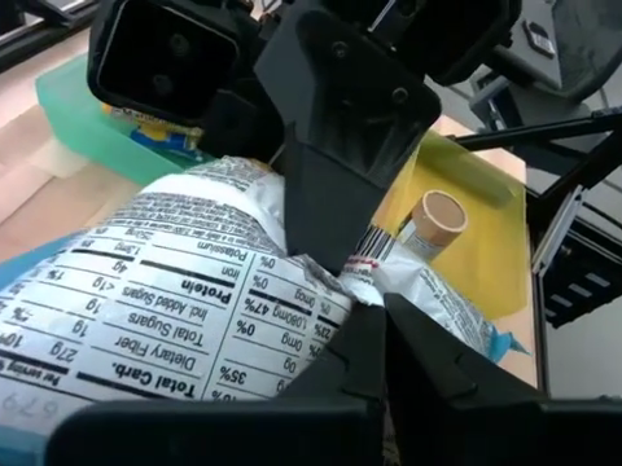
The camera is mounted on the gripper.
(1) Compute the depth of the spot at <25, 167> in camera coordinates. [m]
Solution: Depth: 0.436 m.
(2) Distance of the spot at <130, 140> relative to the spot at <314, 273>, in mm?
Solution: Estimated: 377 mm.
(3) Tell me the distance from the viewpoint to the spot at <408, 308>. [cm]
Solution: The depth is 9.3 cm.
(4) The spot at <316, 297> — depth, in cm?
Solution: That's 9.3 cm.
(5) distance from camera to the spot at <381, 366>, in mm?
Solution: I'd estimate 67 mm.
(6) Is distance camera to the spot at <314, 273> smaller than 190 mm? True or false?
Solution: true
